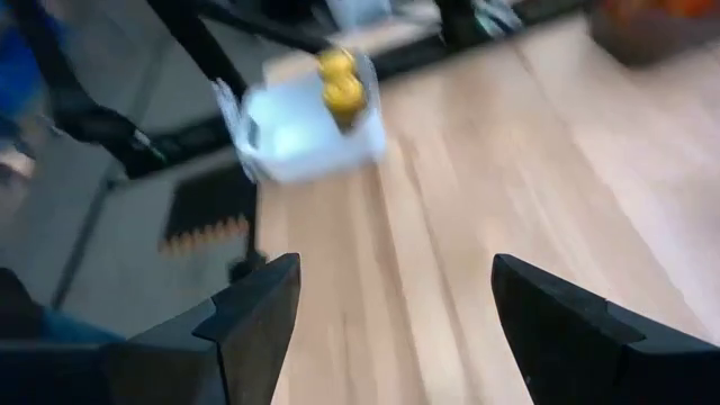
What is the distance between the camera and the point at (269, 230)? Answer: approx. 50.6 cm
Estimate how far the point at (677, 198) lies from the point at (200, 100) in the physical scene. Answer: approx. 252.3 cm
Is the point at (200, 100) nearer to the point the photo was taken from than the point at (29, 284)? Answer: no
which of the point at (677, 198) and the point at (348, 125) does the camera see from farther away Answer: the point at (348, 125)
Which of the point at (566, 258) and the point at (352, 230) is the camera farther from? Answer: the point at (352, 230)
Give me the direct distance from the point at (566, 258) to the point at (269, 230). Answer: approx. 36.2 cm
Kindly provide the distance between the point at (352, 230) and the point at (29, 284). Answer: approx. 226.9 cm
